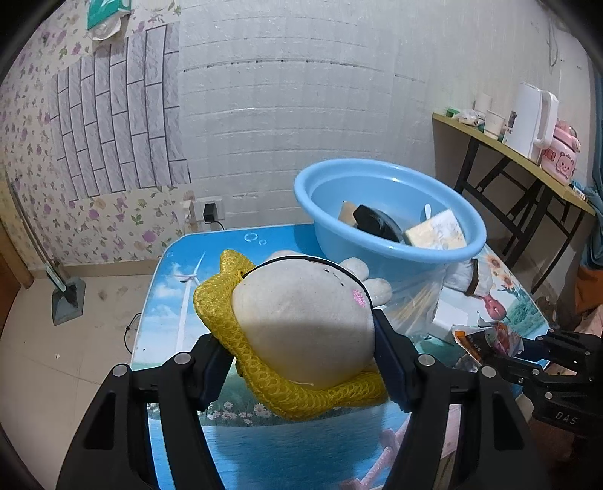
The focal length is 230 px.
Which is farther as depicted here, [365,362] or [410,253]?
[410,253]

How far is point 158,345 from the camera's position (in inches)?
7.72

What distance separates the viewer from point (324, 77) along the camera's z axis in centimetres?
56.3

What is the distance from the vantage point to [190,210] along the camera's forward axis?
2.520ft

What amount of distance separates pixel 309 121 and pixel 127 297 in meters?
1.065

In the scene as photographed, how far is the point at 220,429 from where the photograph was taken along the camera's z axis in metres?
0.142

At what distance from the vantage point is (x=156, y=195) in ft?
2.388

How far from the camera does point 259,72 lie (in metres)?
0.526

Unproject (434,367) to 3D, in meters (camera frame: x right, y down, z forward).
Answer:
(0.049, 0.043, 0.068)

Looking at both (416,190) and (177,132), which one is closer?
(416,190)

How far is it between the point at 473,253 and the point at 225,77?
2.413 feet

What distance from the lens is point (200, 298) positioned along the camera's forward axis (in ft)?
0.282

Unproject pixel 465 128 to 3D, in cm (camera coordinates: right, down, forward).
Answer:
(52.6, -39.8, 52.9)

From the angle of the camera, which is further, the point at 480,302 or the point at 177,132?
the point at 177,132

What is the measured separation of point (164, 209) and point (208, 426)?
839mm

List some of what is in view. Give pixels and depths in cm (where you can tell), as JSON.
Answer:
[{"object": "white plush toy", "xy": [305, 320], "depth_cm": 8.7}, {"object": "side shelf", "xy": [509, 151]}, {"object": "blue basin", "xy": [388, 215]}]

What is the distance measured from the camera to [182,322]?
0.223 metres

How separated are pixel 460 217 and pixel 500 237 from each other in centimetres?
158.8
